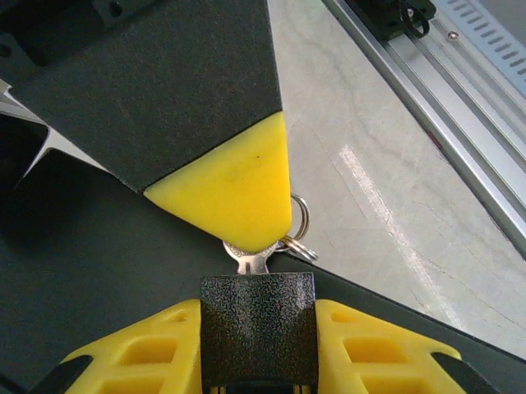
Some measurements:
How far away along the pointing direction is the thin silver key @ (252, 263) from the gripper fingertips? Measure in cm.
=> 1.2 cm.
